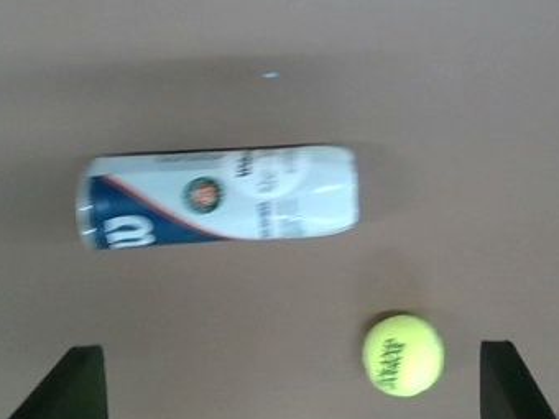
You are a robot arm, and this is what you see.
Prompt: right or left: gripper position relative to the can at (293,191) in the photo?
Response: Right

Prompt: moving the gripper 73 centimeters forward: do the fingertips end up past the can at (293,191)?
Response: Yes

